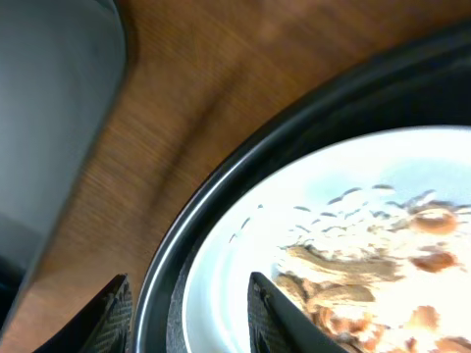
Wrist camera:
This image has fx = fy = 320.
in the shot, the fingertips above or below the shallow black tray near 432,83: Below
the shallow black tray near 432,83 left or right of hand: Right
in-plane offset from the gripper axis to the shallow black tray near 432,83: Right by 89 millimeters, up by 52 millimeters
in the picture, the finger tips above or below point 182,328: Above
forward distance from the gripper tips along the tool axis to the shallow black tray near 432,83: 50 millimeters
